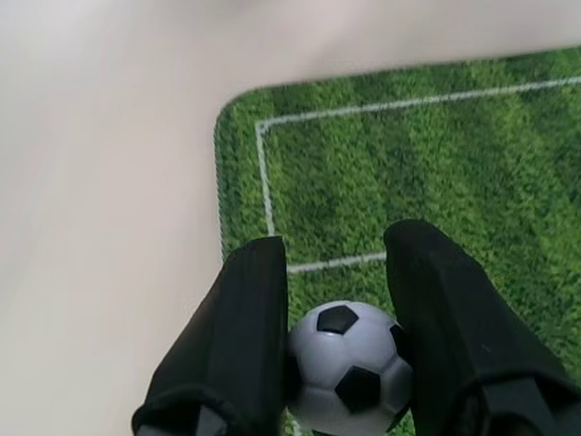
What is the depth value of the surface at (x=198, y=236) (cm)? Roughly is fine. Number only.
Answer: 15
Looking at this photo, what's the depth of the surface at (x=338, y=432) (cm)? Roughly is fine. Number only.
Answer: 8
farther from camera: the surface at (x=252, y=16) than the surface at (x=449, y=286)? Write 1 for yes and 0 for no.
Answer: 1
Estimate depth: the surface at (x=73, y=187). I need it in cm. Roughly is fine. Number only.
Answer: 15
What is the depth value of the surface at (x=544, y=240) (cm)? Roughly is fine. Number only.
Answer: 14
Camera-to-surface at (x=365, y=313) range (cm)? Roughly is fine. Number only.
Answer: 8
